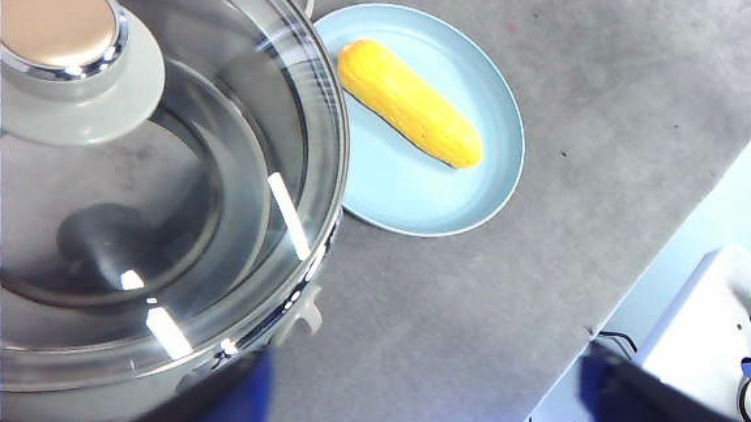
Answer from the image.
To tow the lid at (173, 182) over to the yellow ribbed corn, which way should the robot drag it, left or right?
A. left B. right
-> B
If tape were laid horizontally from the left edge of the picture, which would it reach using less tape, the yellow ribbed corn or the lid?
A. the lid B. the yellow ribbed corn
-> A
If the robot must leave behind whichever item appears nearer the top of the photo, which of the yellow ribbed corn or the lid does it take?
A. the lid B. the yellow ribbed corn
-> A
